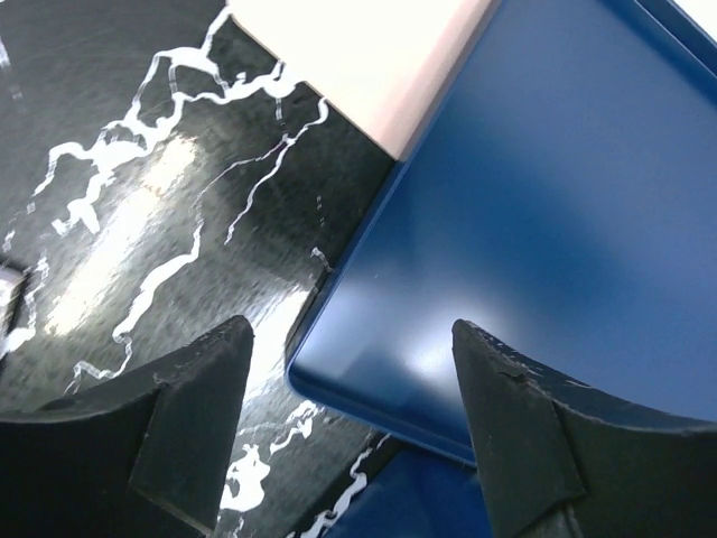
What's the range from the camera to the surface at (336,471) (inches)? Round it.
9 inches from the camera.
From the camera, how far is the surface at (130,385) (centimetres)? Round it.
Around 9 centimetres.
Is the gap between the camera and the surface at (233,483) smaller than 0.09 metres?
no
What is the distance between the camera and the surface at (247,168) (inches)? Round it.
That's 7 inches.
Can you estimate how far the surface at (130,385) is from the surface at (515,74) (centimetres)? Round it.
roughly 17 centimetres
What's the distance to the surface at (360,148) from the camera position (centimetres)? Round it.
The surface at (360,148) sits about 18 centimetres away.
